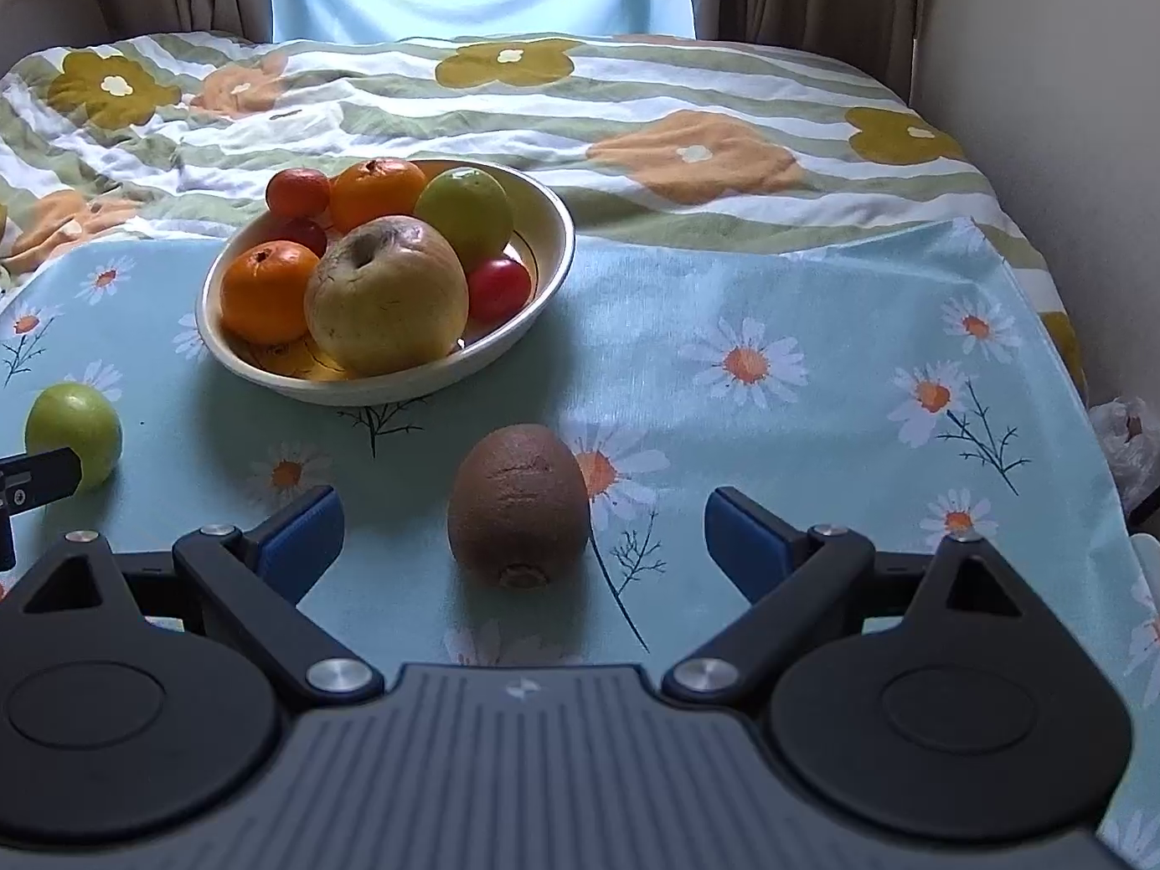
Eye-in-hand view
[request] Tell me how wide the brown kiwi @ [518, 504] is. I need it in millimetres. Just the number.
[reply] 49
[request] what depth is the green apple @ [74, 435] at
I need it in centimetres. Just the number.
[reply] 23.0
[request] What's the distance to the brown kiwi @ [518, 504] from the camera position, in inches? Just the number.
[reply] 7.9
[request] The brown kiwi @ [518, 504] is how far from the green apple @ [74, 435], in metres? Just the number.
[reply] 0.205
